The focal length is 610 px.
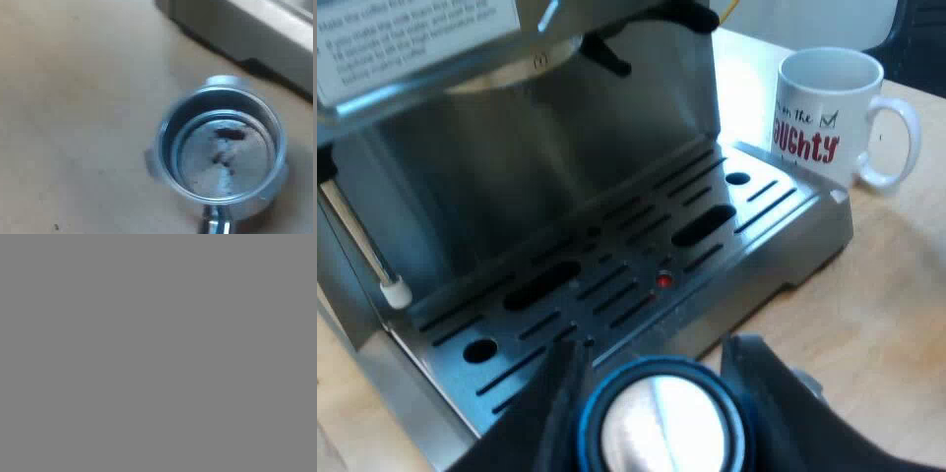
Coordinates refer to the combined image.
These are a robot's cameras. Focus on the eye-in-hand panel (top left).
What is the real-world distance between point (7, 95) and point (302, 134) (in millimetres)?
184

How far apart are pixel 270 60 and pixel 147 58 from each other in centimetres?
8.8

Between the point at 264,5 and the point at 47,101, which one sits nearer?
the point at 264,5

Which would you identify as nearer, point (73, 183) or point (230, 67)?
point (73, 183)

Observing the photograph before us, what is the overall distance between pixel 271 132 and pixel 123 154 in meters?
0.104

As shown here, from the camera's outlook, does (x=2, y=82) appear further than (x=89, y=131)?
Yes

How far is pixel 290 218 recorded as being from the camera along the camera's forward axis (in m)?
0.312

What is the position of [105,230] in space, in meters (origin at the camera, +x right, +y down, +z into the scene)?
(-0.027, 0.061, 0.327)

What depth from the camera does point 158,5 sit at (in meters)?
0.385

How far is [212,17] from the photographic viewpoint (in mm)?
352

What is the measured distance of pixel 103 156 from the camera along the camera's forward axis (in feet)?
1.160

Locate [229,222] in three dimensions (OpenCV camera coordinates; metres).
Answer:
(0.034, 0.049, 0.279)

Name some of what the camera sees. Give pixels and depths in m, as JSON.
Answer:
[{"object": "metal holder", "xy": [221, 153], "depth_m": 0.289}]

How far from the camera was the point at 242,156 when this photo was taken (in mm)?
287

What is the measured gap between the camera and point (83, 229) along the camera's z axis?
32.9 cm

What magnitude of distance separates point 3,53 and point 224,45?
0.149 metres

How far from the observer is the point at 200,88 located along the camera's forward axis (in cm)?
28.2

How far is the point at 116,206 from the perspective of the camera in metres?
0.334
